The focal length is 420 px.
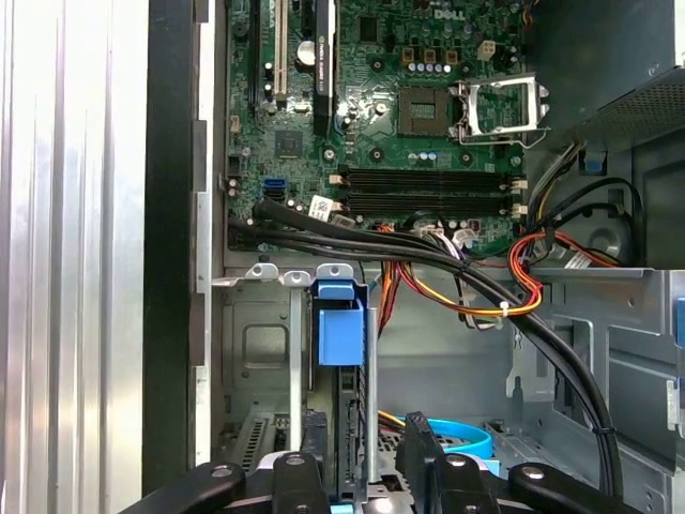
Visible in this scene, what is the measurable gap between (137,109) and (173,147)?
20.7 centimetres

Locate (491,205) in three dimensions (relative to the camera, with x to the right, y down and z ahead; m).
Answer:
(0.123, -0.046, 0.347)

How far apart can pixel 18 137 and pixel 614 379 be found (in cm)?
46.5

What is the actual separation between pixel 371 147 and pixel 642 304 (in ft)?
0.708

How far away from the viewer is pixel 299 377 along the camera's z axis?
0.660 ft

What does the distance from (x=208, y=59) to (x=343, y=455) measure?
7.64 inches

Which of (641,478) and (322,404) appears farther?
(641,478)

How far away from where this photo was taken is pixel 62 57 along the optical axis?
1.124 ft

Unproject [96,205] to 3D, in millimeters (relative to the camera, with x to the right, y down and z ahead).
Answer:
(-200, -46, 341)

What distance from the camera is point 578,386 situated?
0.796 ft

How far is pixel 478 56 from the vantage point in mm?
350

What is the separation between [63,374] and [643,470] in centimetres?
40.3

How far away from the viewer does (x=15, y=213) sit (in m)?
0.337

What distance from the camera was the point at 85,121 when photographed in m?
0.343

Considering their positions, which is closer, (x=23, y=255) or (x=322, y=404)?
(x=322, y=404)

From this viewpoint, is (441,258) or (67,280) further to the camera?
(67,280)

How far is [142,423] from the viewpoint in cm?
17.6

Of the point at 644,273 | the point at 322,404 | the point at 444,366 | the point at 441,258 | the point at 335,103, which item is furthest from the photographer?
the point at 444,366

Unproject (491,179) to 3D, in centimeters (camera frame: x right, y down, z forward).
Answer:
(12.3, -6.8, 34.7)

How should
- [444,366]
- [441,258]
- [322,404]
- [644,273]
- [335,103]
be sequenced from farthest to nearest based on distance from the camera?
[444,366] > [335,103] > [441,258] > [644,273] > [322,404]

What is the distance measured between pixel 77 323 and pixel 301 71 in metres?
0.272

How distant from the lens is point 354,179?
337 mm

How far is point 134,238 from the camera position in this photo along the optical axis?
34.2cm
